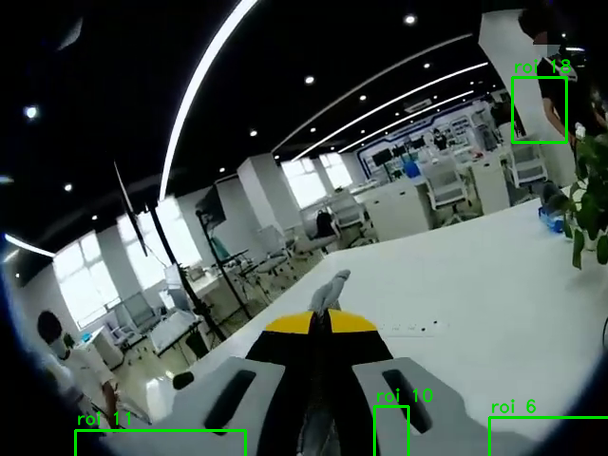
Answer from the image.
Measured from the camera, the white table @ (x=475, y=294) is 35.2 cm away.
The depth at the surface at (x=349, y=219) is 305.0 cm.
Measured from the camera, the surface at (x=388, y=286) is 61.5 cm away.
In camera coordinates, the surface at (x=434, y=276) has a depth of 52.4 cm.
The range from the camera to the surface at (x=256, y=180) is 443.4 cm.
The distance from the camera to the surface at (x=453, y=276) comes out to 46.9 cm.
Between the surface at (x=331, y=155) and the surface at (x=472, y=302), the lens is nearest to the surface at (x=472, y=302).
